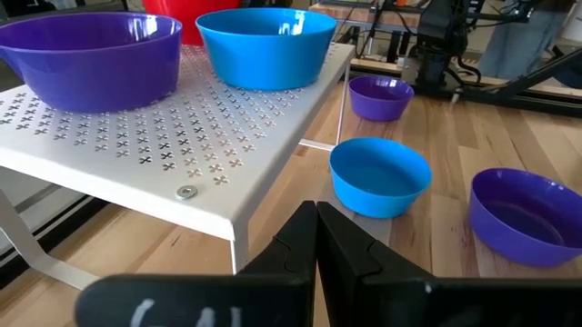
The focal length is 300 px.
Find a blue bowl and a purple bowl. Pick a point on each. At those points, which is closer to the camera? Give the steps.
Blue bowl: pixel (265, 42), depth ≈ 21.6 cm
Purple bowl: pixel (524, 208), depth ≈ 35.8 cm
Compare the depths: 21.6 < 35.8
Closer to the camera: blue bowl
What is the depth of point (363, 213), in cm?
34.4
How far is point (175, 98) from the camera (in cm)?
24.1
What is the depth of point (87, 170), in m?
0.16
